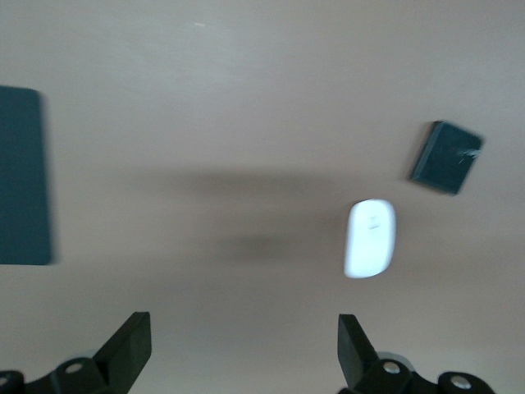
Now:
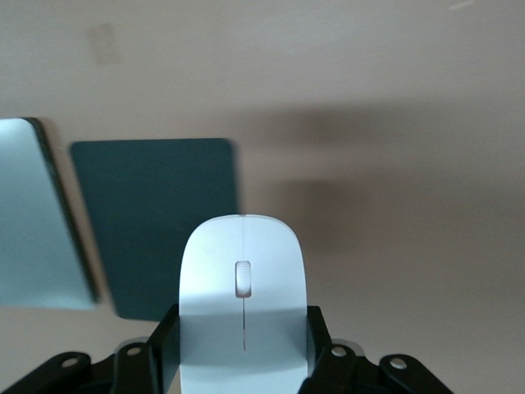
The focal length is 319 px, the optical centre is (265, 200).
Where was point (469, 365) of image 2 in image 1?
[231, 283]
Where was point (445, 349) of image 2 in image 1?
[214, 271]
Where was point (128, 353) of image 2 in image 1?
on the gripper
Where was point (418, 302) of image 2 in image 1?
[191, 232]
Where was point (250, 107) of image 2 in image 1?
[57, 69]
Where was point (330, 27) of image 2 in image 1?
[115, 23]
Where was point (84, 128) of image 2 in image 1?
out of view
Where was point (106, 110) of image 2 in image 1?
out of view
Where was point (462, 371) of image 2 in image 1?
[227, 289]
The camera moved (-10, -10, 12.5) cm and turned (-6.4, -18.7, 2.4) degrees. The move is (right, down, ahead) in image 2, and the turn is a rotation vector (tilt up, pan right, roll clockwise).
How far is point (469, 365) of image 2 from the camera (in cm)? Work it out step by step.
In image 1: (231, 283)
Lens distortion: small
With the camera's turn undone = (231, 283) rotated by (6.4, 18.7, -2.4) degrees = (339, 246)
Disparity in x = 339 - 469 = -130 px
Pixels from centre = 339 - 265 = 74 px
Depth = (focal length * move right - pixels from centre * move ahead) / disparity = (319 * (-10) - 74 * 12.5) / (-130) = (-3190 - 925) / (-130) = -4115 / (-130) = 31.7 cm
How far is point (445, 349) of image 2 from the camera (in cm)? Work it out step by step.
In image 1: (214, 271)
Lens distortion: small
With the camera's turn undone = (214, 271) rotated by (6.4, 18.7, -2.4) degrees = (321, 234)
Disparity in x = 321 - 445 = -124 px
Pixels from centre = 321 - 265 = 56 px
Depth = (focal length * move right - pixels from centre * move ahead) / disparity = (319 * (-10) - 56 * 12.5) / (-124) = (-3190 - 700) / (-124) = -3890 / (-124) = 31.4 cm
